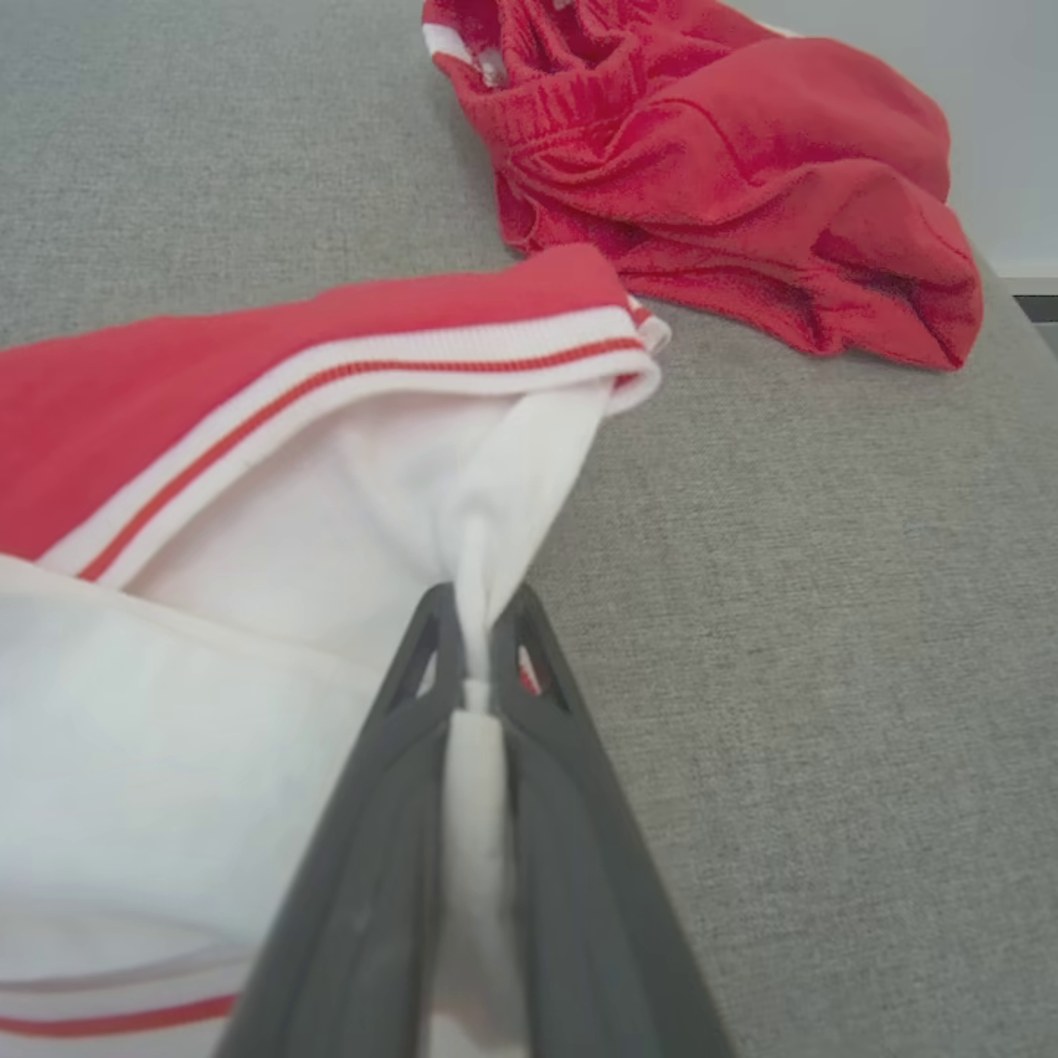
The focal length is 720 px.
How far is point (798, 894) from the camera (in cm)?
14.2
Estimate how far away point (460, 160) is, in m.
0.234
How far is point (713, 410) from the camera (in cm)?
19.6
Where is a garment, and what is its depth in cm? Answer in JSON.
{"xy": [720, 149], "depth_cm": 18.7}
